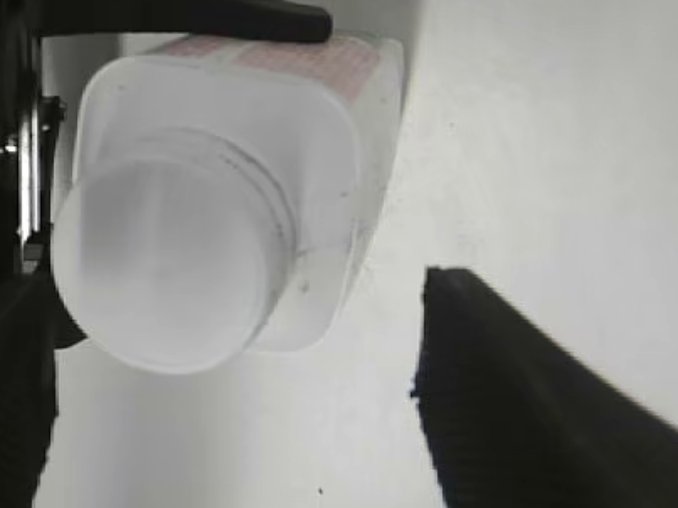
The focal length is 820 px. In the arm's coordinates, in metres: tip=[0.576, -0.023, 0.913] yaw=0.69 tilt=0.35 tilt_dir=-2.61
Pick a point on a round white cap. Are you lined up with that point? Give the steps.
Round white cap: at (172, 239)
Going straight down, the gripper lands at: (255, 303)
Offset right in the picture: about -0.015 m
Offset up in the picture: about 0.009 m
Picture right, in the arm's axes = (cos(yaw), sin(yaw)) = (cos(0.69), sin(0.69)) = (0.771, 0.637)
Picture up, in the arm's axes = (-sin(yaw), cos(yaw)) = (-0.637, 0.771)
Move = offset right * picture right + offset up * picture up = -0.015 * (0.771, 0.637) + 0.009 * (-0.637, 0.771) = (-0.017, -0.003) m
New position = tip + move = (0.576, -0.023) + (-0.017, -0.003) = (0.559, -0.026) m
Distance to move = sqrt((-0.017)^2 + (-0.003)^2) = 0.017 m
Lined up (within 0.02 m)? 0.017 < 0.02, so yes
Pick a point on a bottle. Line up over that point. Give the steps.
Bottle: at (221, 207)
Going straight down, the gripper lands at: (255, 303)
Offset right in the picture: about -0.006 m
Offset up in the picture: about 0.014 m
Picture right, in the arm's axes = (cos(yaw), sin(yaw)) = (cos(0.69), sin(0.69)) = (0.771, 0.637)
Picture up, in the arm's axes = (-sin(yaw), cos(yaw)) = (-0.637, 0.771)
Move = offset right * picture right + offset up * picture up = -0.006 * (0.771, 0.637) + 0.014 * (-0.637, 0.771) = (-0.014, 0.007) m
New position = tip + move = (0.576, -0.023) + (-0.014, 0.007) = (0.562, -0.016) m
Distance to move = sqrt((-0.014)^2 + 0.007^2) = 0.016 m
Lined up already (within 0.02 m)? 0.016 < 0.02, so yes
